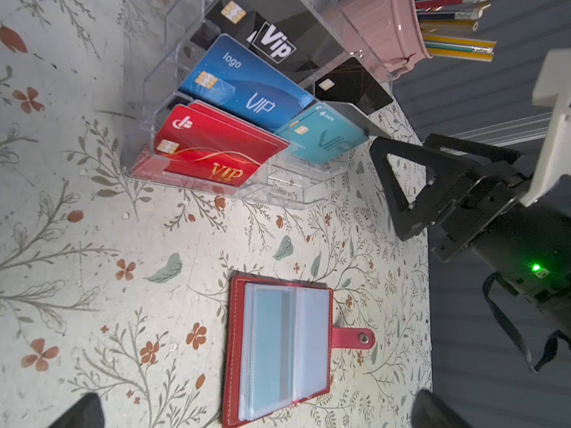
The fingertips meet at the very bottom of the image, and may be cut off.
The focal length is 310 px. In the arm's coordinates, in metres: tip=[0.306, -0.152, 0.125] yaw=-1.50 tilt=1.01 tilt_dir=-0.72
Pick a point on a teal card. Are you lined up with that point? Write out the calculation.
Teal card: pixel (325, 140)
Going straight down, the gripper lands at: (93, 360)
Gap right in the image ≈ 0.154 m
Gap up in the image ≈ 0.150 m
Image right, in the arm's axes = (cos(yaw), sin(yaw)) = (cos(-1.50), sin(-1.50)) = (0.071, -0.997)
Image up, in the arm's axes = (-sin(yaw), cos(yaw)) = (0.997, 0.071)
Move = gap right × image right + gap up × image up = 0.154 × (0.071, -0.997) + 0.150 × (0.997, 0.071) = (0.160, -0.143) m
Target = tip + move = (0.306, -0.152) + (0.160, -0.143) = (0.466, -0.295) m
Length of the move = √(0.160² + (-0.143)²) = 0.215 m
Lined up (within 0.02 m)? 0.215 ≥ 0.02, so no
